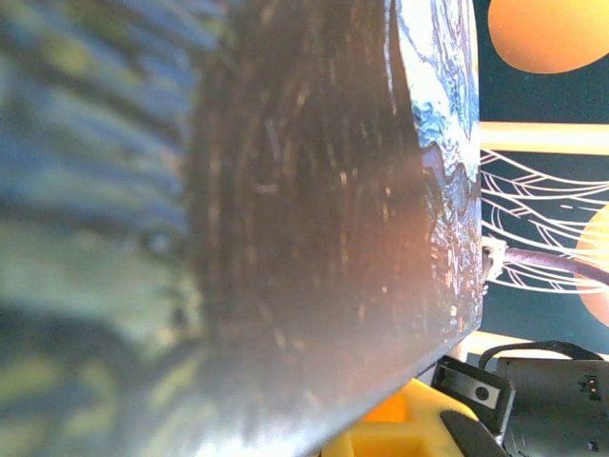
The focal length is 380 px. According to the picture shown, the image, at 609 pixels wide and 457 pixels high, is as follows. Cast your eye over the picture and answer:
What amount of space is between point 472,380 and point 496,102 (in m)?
0.511

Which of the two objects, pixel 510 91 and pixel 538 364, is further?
pixel 510 91

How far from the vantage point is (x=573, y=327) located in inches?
23.41

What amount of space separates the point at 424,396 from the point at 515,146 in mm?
602

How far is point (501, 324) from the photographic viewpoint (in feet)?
2.075

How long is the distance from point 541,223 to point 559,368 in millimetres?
435

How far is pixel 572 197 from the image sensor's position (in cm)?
55.5

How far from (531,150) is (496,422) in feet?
1.679

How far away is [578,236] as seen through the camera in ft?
1.849

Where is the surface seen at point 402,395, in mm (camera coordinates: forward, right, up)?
(68, 18, -30)

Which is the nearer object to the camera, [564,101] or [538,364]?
[538,364]

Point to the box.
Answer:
[314,190]

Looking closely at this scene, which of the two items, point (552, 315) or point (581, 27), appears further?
point (552, 315)

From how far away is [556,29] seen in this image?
1.702ft

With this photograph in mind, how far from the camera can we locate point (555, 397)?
0.679 ft

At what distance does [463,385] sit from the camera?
178 millimetres

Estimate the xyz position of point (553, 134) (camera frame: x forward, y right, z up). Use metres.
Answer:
(0.545, 0.367, 0.140)

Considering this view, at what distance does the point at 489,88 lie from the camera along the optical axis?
560 millimetres
